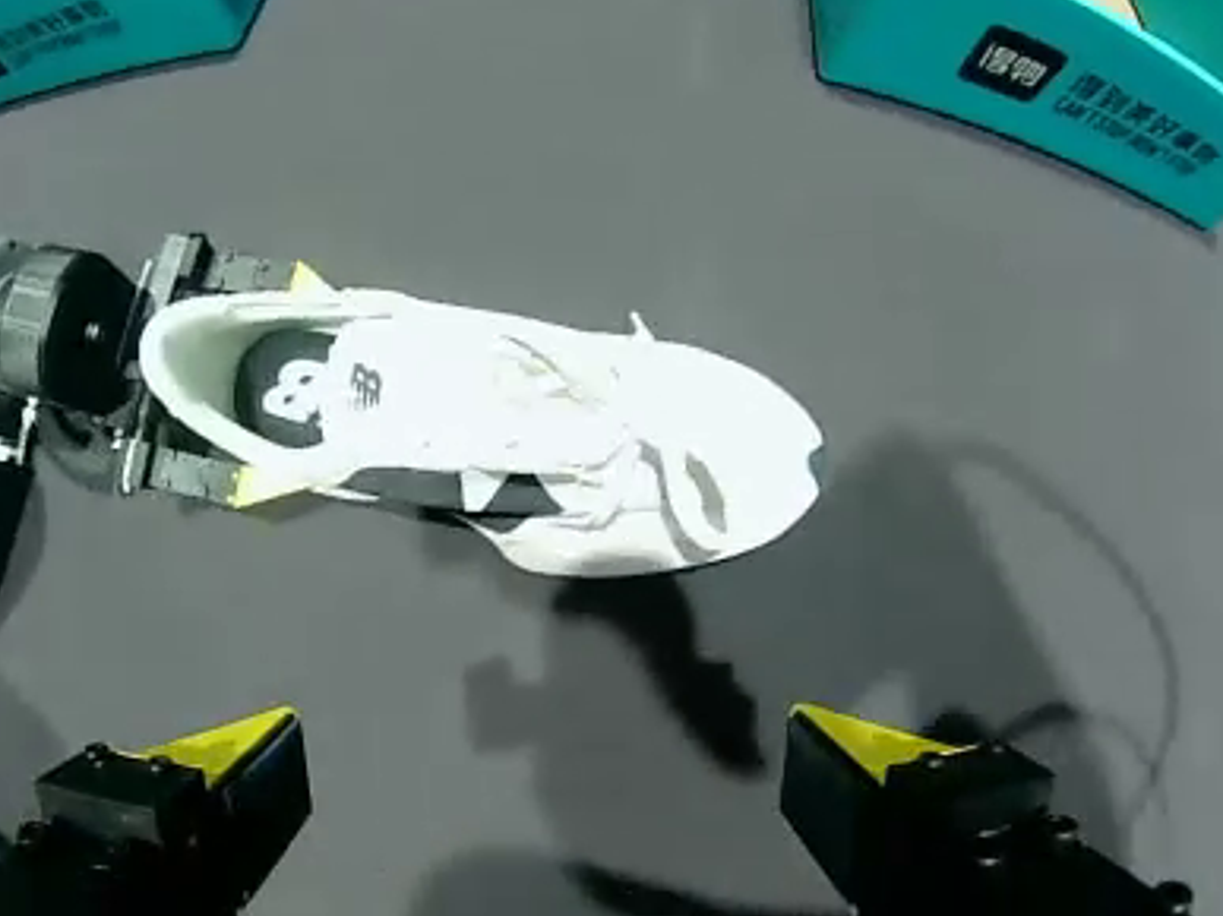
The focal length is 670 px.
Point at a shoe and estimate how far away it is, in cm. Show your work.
Location: (598, 450)
Opposite edges: (466, 523), (490, 313)
Apparent span = √((490 - 466)² + (523 - 313)²) = 211 px
Actual span ≈ 8.3 cm
Depth = focal length × actual span / apparent span = 670 × 8.3 / 211 = 26.4 cm
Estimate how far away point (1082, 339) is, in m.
0.309
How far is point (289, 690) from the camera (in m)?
0.332
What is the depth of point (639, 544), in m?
0.272
